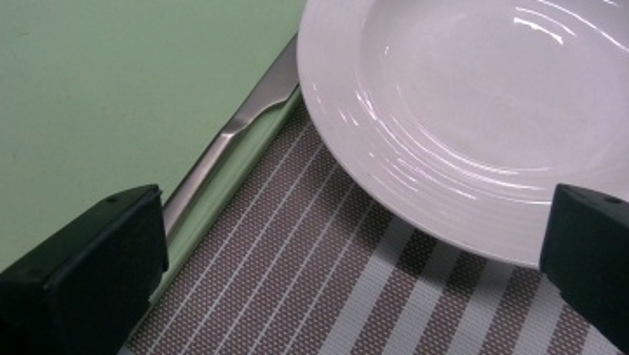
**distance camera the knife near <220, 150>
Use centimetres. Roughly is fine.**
20

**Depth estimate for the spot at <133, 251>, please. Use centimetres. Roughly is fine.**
8

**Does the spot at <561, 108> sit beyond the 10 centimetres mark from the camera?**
yes

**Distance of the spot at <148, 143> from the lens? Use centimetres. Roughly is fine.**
21

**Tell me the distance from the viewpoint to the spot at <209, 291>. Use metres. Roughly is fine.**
0.17

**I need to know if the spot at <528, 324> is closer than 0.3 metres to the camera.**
yes

